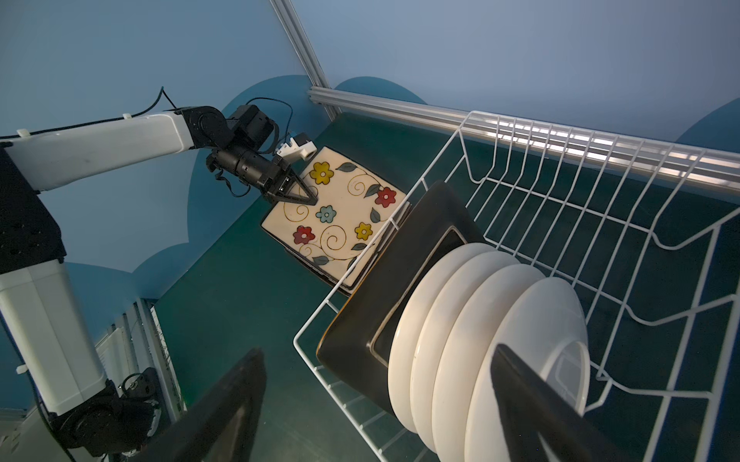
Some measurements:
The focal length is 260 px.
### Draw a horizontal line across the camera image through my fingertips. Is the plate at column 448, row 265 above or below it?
In the camera image, the plate at column 448, row 265 is above the fingertips.

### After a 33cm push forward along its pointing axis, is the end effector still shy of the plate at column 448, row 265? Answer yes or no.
no

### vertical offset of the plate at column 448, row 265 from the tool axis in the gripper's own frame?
Go 0.062m down.

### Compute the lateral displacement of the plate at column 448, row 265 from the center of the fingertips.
0.072m to the right, approximately.

